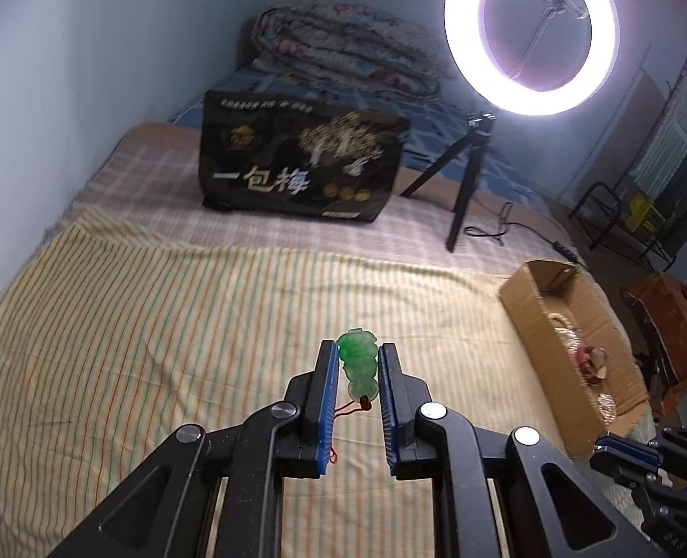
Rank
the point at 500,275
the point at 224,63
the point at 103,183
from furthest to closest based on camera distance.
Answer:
the point at 224,63, the point at 500,275, the point at 103,183

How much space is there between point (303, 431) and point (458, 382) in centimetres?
25.0

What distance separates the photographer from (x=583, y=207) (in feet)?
5.945

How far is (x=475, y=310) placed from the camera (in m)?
0.353

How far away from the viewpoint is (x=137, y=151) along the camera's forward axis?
0.375 m

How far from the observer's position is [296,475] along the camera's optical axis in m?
0.065

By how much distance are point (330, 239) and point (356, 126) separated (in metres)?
0.137

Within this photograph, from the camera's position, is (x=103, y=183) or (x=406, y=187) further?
(x=406, y=187)

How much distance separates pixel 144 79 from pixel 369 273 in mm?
506

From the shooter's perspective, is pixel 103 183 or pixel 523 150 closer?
pixel 103 183

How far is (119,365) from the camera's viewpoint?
19.7 cm

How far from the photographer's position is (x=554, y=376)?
27.9cm

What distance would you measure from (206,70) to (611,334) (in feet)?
3.417

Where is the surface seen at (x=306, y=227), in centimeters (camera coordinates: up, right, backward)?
(6.3, -4.5, -37.1)

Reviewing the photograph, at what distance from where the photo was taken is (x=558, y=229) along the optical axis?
642mm

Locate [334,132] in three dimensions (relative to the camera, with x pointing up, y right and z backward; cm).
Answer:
(16.0, -1.1, -31.3)

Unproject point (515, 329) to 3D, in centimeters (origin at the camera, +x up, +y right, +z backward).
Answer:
(-6.6, 22.1, -35.0)

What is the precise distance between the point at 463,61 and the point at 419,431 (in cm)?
36.2

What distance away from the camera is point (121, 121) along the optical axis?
1.165ft

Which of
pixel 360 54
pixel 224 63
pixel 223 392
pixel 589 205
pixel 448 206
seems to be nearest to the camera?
pixel 223 392

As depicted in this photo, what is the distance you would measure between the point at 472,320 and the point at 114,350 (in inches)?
14.65

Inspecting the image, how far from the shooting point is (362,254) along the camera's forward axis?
0.367 meters

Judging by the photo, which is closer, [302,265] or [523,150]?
[302,265]
